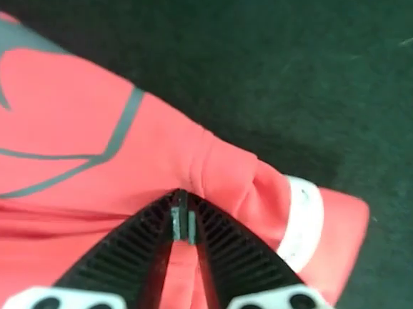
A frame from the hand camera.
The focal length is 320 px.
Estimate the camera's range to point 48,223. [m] 0.124
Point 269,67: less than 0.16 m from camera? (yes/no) Yes.
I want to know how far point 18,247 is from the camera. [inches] 4.9
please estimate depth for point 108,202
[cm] 12.3
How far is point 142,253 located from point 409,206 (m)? 0.102
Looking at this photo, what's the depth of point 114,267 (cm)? 8.8
